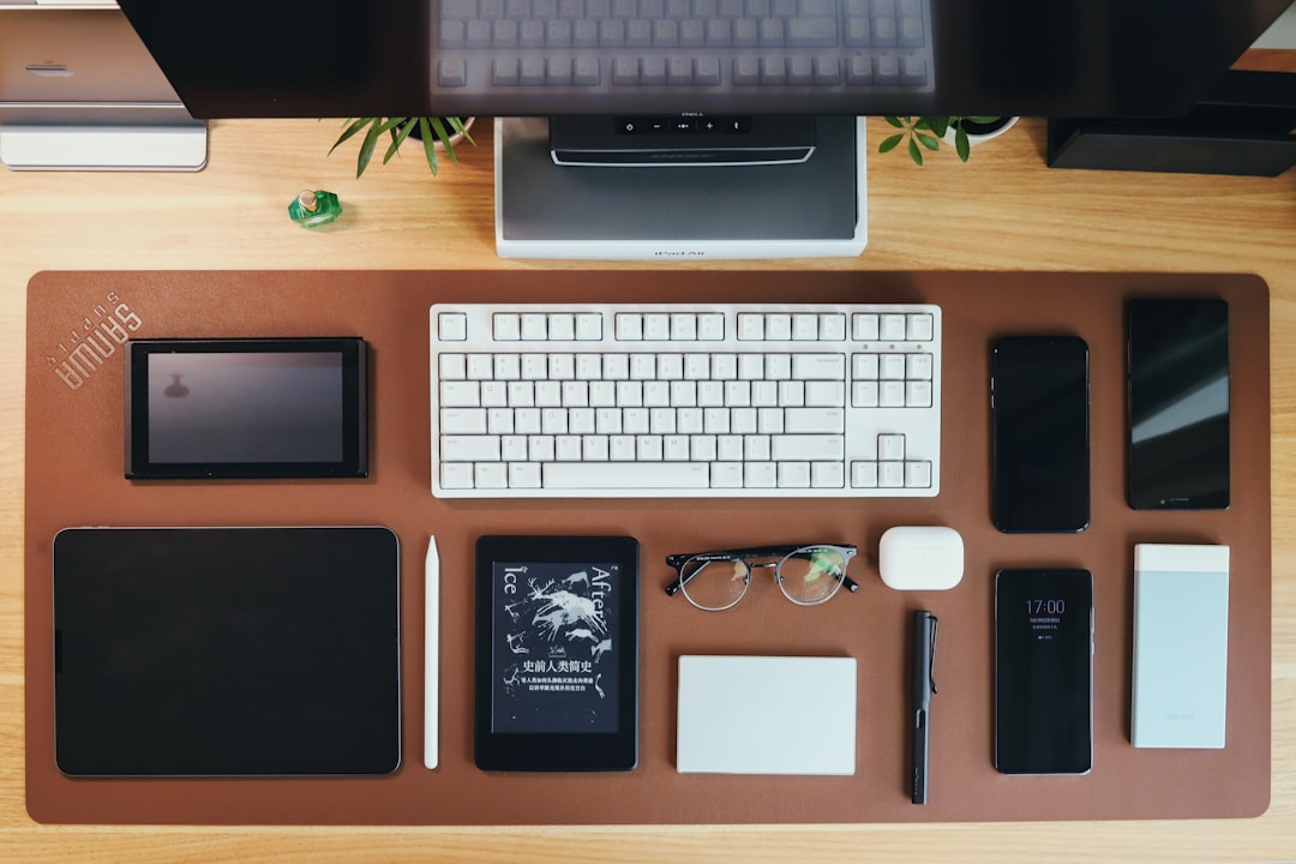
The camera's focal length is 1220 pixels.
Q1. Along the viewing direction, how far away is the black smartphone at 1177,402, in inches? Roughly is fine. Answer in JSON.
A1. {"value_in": 34}

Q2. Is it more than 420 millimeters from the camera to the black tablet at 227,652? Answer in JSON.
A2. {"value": true}

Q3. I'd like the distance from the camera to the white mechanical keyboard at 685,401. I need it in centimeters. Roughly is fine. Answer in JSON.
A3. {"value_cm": 86}

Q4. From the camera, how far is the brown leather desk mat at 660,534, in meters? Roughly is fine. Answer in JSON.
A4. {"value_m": 0.89}

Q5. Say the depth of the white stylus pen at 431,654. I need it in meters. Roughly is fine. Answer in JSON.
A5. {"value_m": 0.88}

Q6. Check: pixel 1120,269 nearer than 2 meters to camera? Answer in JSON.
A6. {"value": true}

